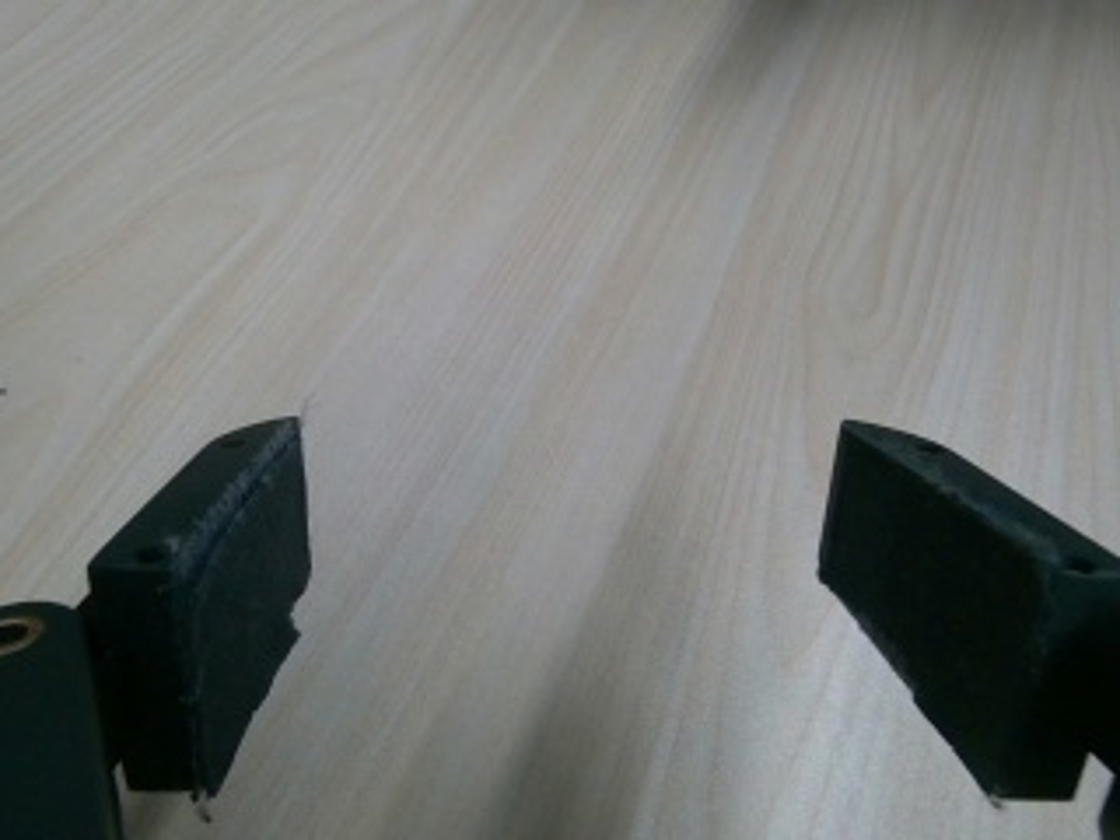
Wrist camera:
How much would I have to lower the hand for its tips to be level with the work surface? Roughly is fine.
About 0.05 m.
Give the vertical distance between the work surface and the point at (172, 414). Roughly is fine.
About 0.00 m.
